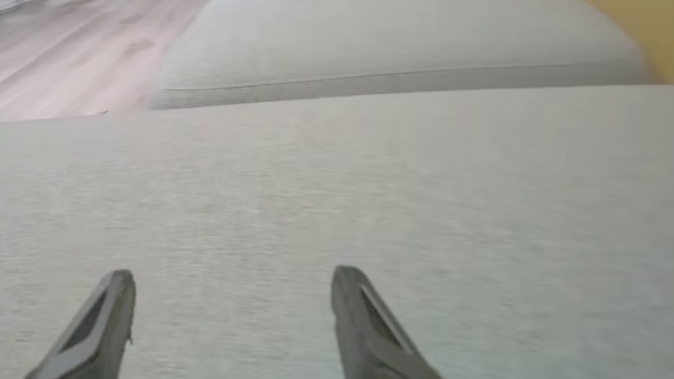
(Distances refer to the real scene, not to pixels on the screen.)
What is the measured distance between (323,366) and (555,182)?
156 mm

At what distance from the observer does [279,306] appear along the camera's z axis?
0.604 ft

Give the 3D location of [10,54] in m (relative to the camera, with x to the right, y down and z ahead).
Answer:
(-1.423, -0.617, 1.975)

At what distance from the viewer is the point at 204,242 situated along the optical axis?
0.215 metres

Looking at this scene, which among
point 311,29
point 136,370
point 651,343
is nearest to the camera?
point 136,370

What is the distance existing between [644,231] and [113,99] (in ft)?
4.888

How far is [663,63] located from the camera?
59.1cm

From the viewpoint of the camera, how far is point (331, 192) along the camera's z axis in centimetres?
25.0

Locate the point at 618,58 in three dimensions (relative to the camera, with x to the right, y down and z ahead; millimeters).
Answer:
(270, -126, 558)

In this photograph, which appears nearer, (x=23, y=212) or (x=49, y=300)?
(x=49, y=300)

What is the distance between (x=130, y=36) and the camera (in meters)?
2.044

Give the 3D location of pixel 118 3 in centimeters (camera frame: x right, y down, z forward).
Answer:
(-121.9, -106.0, 268.5)

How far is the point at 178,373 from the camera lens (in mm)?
157

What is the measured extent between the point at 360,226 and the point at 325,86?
1.096 feet

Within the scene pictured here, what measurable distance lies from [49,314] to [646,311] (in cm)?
22.3

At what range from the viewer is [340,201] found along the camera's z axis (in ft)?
0.795

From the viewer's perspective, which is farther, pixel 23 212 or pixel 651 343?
pixel 23 212

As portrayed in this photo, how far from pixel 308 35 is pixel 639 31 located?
0.364 meters

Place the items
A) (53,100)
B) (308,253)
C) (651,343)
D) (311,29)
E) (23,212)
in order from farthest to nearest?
(53,100), (311,29), (23,212), (308,253), (651,343)

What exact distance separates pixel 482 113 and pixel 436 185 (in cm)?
9.9

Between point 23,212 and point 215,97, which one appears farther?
point 215,97

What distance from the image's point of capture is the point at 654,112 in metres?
0.337

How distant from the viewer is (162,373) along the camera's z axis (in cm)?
15.7
